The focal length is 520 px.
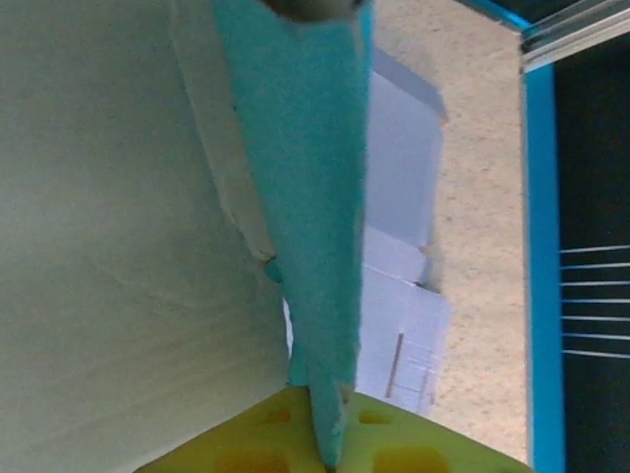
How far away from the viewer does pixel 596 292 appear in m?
0.543

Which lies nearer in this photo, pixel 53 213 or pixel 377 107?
pixel 53 213

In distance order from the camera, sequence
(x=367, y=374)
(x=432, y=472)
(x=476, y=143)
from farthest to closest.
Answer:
(x=476, y=143) > (x=367, y=374) > (x=432, y=472)

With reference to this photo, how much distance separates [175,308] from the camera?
151 millimetres

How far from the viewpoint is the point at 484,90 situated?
1.722ft

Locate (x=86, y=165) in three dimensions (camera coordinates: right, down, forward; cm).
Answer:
(-6.0, -1.9, 13.7)

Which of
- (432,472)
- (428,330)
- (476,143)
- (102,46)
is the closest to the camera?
(432,472)

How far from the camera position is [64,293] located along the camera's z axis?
140 mm

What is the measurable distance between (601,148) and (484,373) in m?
0.283

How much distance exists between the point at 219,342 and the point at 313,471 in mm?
95

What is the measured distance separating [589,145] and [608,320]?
0.192 meters

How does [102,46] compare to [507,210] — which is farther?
[507,210]

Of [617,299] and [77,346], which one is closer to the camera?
[77,346]

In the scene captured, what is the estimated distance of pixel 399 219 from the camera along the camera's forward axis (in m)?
0.422

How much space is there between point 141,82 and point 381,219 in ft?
0.970

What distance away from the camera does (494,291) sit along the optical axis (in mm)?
502

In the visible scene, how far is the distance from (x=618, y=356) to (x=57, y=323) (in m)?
0.540

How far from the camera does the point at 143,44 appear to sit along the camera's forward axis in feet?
0.435

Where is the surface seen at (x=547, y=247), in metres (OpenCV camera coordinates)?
(0.259, 0.012, 0.569)

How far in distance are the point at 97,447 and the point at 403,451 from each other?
0.115m

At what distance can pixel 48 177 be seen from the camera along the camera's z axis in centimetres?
13.4

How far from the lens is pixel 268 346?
6.19 inches

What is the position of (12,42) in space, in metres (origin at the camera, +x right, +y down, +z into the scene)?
(-0.075, -0.048, 0.127)
